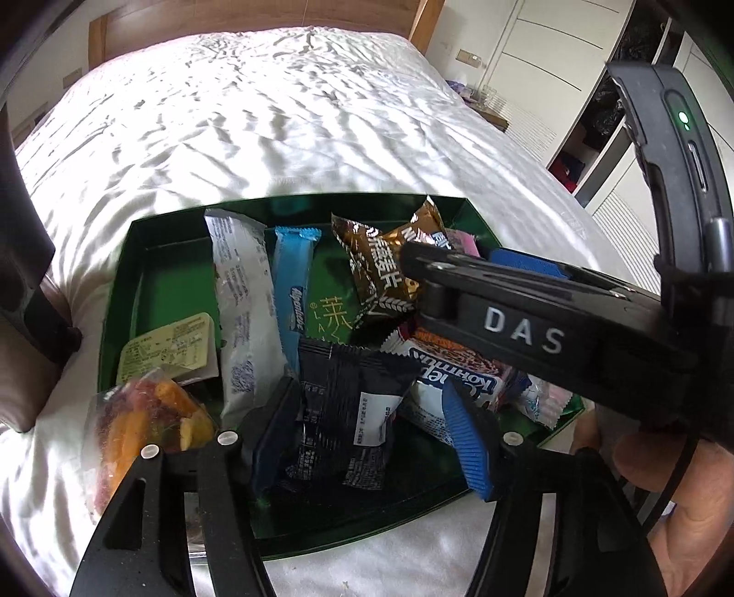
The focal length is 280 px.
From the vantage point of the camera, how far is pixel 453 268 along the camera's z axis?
3.01 inches

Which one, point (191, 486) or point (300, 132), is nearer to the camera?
point (191, 486)

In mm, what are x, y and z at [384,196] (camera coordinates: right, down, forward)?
(13, -94, 219)

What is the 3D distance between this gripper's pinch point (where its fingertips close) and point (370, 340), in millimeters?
48

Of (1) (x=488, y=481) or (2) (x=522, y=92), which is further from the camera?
(2) (x=522, y=92)

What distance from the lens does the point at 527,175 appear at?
0.378 m

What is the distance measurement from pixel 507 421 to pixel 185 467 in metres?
0.182

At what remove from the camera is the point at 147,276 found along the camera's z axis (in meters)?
0.159

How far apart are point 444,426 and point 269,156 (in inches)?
11.03

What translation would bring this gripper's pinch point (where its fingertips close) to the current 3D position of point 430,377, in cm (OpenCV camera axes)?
(3.1, -0.1, 0.6)

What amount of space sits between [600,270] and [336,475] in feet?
1.297

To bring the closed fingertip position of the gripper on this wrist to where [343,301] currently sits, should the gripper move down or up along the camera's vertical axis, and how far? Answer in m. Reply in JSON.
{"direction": "up", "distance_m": 0.041}

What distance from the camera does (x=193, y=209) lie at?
6.52 inches

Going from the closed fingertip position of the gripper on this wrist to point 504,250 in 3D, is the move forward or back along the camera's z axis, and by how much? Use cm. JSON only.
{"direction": "forward", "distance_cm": 4.0}

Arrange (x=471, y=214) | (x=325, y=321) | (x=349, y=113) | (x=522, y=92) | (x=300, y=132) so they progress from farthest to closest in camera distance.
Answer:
(x=522, y=92), (x=349, y=113), (x=300, y=132), (x=471, y=214), (x=325, y=321)

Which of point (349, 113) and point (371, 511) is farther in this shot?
point (349, 113)

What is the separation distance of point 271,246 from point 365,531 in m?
0.189

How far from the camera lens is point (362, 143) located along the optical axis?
0.309 metres

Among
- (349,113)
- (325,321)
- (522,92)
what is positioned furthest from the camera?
(522,92)

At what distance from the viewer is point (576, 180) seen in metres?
1.310

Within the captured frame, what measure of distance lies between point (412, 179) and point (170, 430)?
0.985ft

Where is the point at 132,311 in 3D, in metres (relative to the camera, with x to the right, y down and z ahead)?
(-0.160, 0.001, 0.142)

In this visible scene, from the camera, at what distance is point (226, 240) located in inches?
6.22

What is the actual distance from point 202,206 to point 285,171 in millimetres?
95

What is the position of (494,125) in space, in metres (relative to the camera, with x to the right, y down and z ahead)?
(0.694, -1.016, 1.194)

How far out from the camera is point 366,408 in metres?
0.123

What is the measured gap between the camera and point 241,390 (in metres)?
0.106
